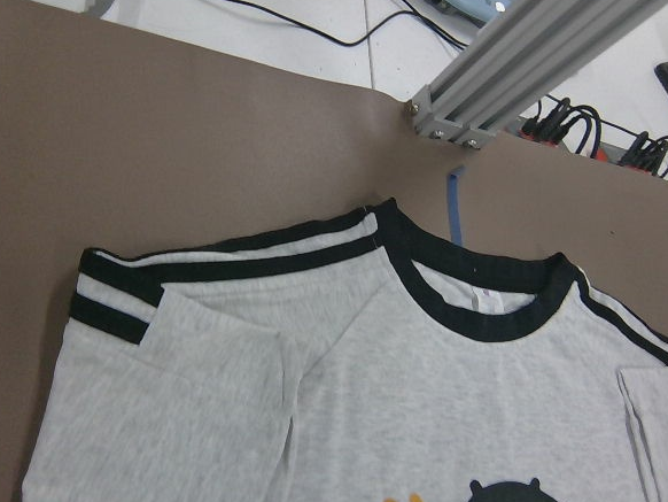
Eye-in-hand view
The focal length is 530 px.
Prompt: distance camera the surface at (x=559, y=496)
Round it. Spell it out.
Response: fifteen inches

Prompt: distance camera the surface at (x=130, y=255)
Round it. Spell it out.
Response: twelve inches

Prompt: distance camera the surface at (x=4, y=232)
Round it. Spell it out.
Response: eleven inches

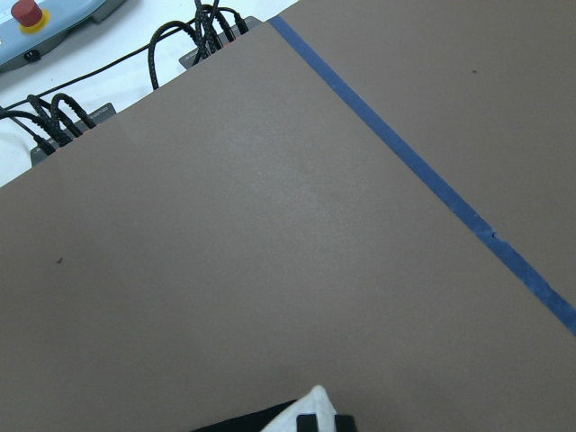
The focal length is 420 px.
Prompt: distance camera the surface at (x=412, y=40)
Round it. Spell it out.
Response: twelve inches

Prompt: distance camera the surface at (x=211, y=26)
Round it. Spell it out.
Response: fifteen inches

Prompt: distance camera the surface at (x=161, y=112)
Round it. Spell it out.
Response: twelve inches

